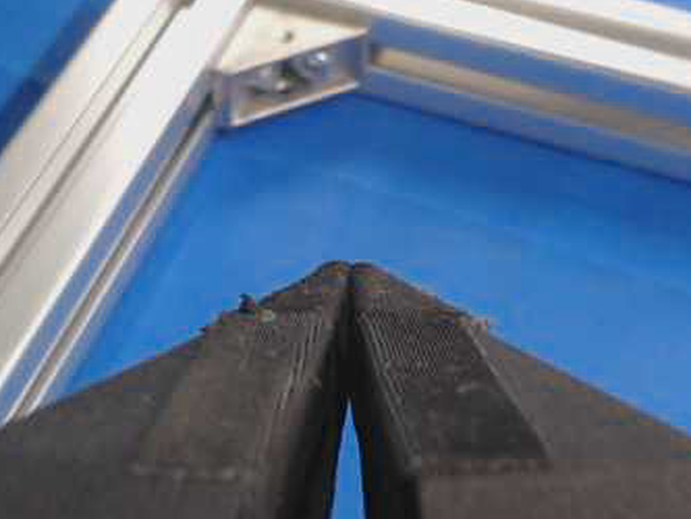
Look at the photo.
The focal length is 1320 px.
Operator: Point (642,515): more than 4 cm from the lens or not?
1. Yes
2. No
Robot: 1
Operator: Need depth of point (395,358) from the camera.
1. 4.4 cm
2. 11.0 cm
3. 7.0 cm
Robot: 2
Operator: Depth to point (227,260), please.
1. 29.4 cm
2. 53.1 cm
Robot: 1
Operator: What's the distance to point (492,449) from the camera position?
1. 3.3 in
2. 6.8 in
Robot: 1
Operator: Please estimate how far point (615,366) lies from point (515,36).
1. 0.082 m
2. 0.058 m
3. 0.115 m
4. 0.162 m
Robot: 1
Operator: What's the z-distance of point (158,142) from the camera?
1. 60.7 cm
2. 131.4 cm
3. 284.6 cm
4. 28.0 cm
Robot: 4
